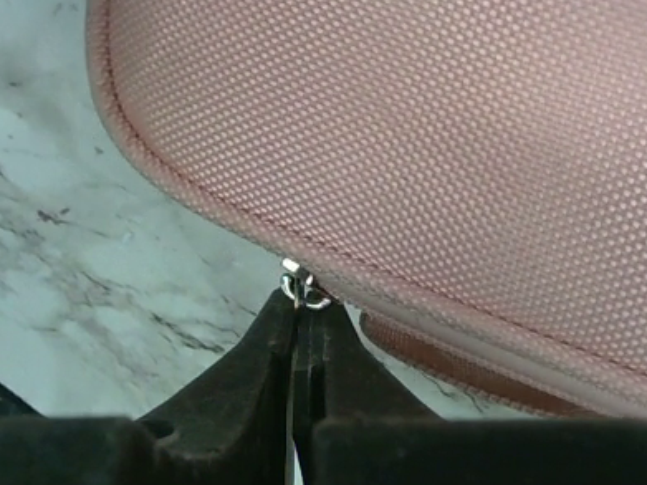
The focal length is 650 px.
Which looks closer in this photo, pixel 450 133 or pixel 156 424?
pixel 156 424

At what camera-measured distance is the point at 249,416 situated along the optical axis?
79mm

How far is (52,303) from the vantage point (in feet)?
0.833

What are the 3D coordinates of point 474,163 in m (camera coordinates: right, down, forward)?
(0.024, -0.013, 0.103)

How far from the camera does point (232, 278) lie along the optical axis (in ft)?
0.753

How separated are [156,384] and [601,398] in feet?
0.592

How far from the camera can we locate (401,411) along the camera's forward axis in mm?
80

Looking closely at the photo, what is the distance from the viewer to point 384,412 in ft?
0.261

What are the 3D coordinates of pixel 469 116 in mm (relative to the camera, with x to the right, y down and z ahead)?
(23, -20, 103)

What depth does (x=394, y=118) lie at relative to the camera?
106 mm

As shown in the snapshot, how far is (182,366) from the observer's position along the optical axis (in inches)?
9.50

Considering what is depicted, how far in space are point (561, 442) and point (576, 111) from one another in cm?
7.6

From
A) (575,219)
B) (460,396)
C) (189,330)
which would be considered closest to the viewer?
(575,219)

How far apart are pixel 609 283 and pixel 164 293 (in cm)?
17.3

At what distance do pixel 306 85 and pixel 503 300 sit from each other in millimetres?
48

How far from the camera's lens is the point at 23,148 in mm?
246

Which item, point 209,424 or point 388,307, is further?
point 388,307

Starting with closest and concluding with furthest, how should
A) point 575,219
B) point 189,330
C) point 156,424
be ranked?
1. point 156,424
2. point 575,219
3. point 189,330

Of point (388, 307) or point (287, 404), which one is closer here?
point (287, 404)

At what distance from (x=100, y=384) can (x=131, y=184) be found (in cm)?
8.0

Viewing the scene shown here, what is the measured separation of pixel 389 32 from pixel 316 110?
0.057 ft

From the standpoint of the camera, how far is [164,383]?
0.245m

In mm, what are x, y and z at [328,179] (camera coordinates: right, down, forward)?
(1, -11, 110)
